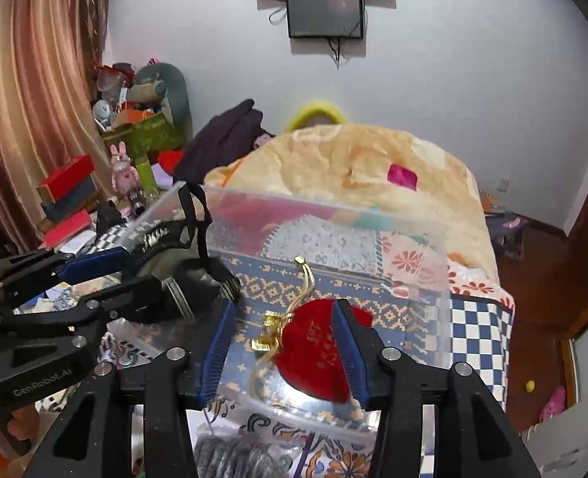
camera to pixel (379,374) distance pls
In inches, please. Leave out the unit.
2.8
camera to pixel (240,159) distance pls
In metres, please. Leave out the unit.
0.777
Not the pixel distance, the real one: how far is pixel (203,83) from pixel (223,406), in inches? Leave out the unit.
69.5
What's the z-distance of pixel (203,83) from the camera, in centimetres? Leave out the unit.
137.2
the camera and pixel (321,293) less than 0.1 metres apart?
no
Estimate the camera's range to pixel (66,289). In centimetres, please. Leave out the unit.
23.9
